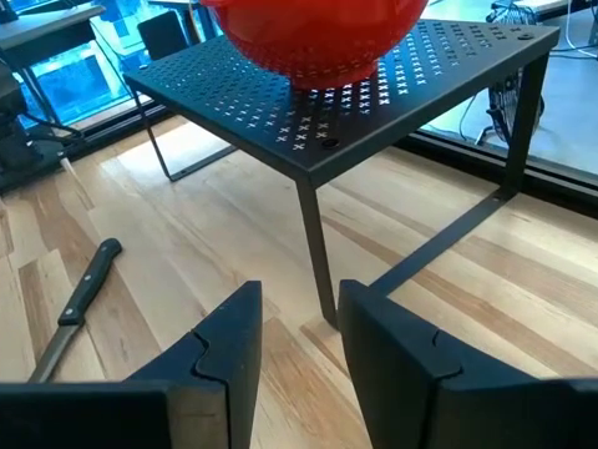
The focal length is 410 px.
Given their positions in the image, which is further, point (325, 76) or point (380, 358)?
point (325, 76)

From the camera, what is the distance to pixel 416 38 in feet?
1.058

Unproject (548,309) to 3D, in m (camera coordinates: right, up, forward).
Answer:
(0.162, -0.056, 0.274)

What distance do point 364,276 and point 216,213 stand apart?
0.182m

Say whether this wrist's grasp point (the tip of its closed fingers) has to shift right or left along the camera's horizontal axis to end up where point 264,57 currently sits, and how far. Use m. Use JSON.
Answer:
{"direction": "left", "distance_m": 0.023}

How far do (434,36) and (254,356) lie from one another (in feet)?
1.015

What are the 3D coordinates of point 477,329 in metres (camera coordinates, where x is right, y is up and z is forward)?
(0.115, -0.068, 0.271)

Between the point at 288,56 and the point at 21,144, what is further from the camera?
the point at 21,144

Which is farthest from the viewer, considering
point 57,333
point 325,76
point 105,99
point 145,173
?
point 105,99

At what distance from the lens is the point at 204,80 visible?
0.342m

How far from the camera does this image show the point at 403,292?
0.304 metres

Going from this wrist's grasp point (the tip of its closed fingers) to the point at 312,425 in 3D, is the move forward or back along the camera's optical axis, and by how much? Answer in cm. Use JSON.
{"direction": "forward", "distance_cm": 12.8}

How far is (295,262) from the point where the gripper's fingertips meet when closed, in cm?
23.9

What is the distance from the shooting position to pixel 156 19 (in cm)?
300.0

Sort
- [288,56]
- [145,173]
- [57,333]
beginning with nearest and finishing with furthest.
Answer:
1. [288,56]
2. [57,333]
3. [145,173]

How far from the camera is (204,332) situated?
72mm

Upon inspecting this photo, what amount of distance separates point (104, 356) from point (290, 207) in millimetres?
216

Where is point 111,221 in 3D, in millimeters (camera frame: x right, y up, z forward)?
(-215, 4, 449)

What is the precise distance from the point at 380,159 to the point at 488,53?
7.49 inches

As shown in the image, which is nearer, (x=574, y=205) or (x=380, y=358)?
(x=380, y=358)

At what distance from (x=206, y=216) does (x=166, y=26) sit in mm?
3140

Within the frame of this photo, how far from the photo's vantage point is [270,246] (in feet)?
1.214

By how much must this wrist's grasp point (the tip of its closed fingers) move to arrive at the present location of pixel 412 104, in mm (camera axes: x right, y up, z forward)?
(61, 87, 124)

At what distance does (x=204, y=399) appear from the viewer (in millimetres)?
45

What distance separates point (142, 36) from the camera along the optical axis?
10.058ft

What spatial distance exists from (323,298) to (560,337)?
145mm

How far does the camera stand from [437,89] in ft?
0.794
